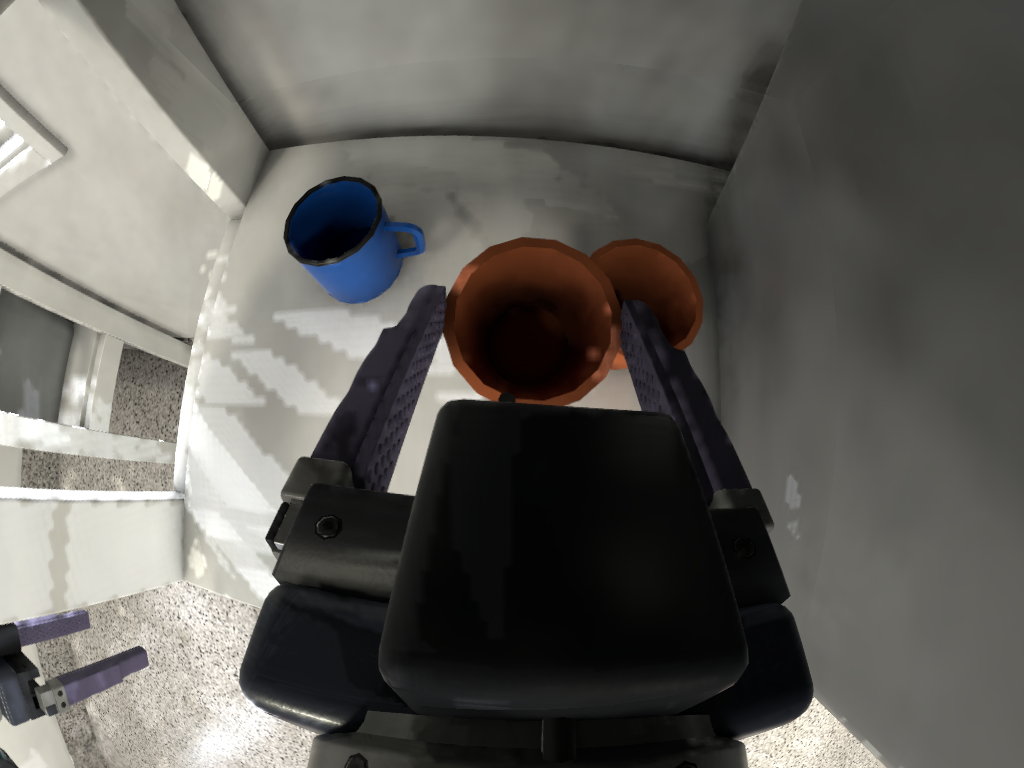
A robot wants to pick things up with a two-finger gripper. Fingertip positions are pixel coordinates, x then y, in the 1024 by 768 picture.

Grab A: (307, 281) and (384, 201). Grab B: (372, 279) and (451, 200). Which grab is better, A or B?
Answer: A

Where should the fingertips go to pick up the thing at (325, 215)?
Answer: [[302, 276], [395, 212]]

